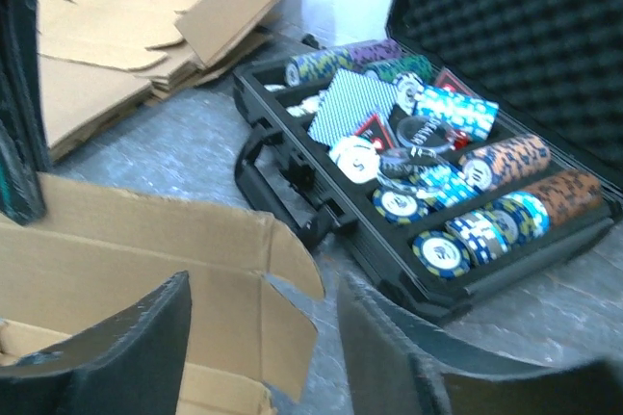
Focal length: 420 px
Operator: How far into the scene is the brown corrugated-cardboard box at column 49, row 274, counting from the camera in cm?
Robot: 19
Operator: How far into the scene is the lid at column 571, row 60, counting from the camera in cm?
Robot: 35
Operator: The lid at column 571, row 60: left or right of the hand?
Robot: right
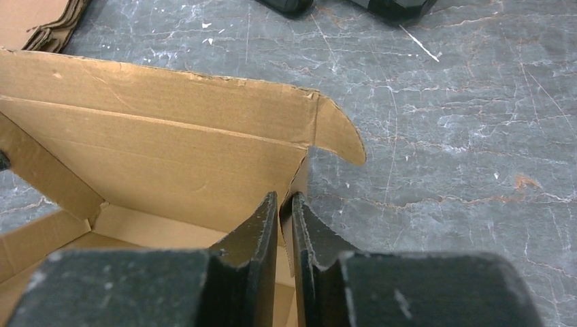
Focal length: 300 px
Operator: How far into the scene is the brown corrugated-cardboard box at column 157, row 149, counting from the camera in cm?
Robot: 17
Operator: The brown corrugated-cardboard box at column 157, row 149: left or right of the hand?
Robot: left
